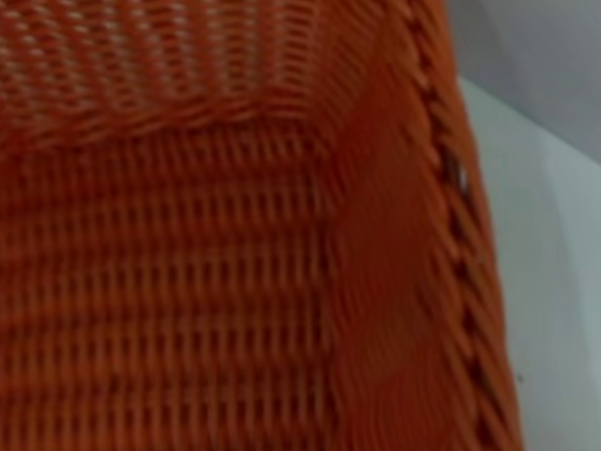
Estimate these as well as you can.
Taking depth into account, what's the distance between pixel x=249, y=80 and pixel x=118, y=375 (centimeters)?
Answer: 11 centimeters
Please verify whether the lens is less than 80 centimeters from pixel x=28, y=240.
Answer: yes
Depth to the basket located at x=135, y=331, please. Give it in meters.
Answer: 0.33 meters
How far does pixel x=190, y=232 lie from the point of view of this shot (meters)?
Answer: 0.34 meters
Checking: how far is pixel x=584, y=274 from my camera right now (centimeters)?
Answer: 34 centimeters
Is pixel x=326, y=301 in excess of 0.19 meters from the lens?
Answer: yes
